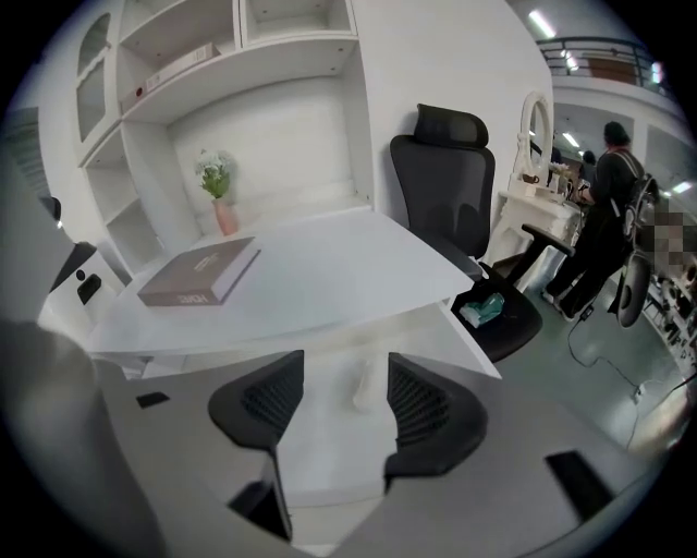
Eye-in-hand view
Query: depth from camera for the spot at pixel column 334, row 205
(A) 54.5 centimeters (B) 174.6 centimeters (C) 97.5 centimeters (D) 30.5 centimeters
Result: (A) 54.5 centimeters
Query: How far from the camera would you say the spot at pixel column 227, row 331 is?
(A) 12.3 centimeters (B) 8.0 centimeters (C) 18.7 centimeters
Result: (C) 18.7 centimeters
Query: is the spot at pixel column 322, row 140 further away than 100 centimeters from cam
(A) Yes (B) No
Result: (B) No
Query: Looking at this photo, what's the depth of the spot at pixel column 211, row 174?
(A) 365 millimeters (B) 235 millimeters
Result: (A) 365 millimeters
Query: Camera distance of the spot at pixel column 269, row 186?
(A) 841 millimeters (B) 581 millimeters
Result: (B) 581 millimeters
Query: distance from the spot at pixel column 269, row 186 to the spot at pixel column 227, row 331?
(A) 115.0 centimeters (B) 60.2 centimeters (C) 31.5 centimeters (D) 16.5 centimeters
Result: (B) 60.2 centimeters
